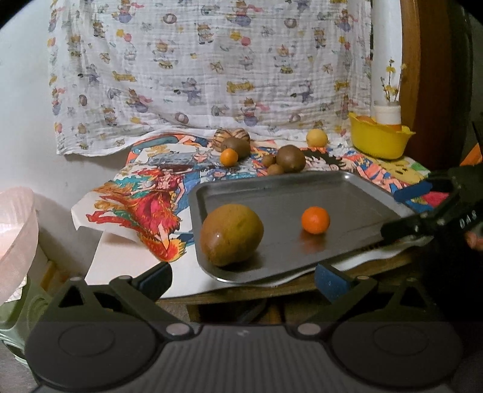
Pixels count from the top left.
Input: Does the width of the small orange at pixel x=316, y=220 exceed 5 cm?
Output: No
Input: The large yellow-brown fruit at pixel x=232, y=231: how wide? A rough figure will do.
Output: About 6 cm.
